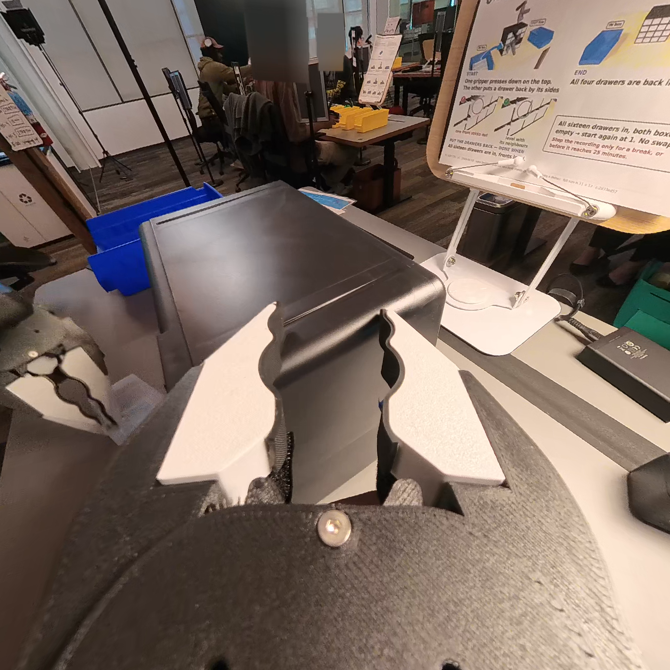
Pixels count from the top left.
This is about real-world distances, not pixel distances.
Between the spot at (203,387) and the spot at (472,328), the distance is 41 cm.
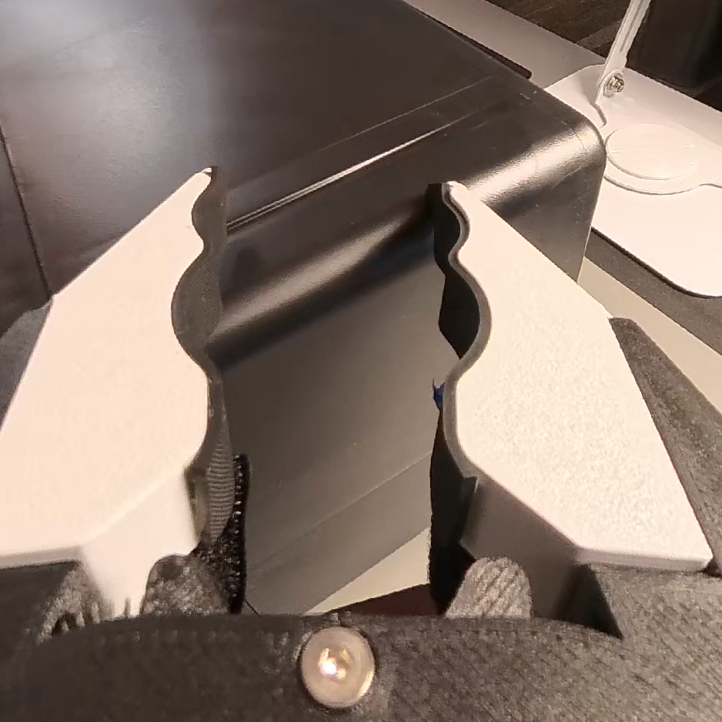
Between the spot at (680,272) and the spot at (269,177), the distance is 32 cm.
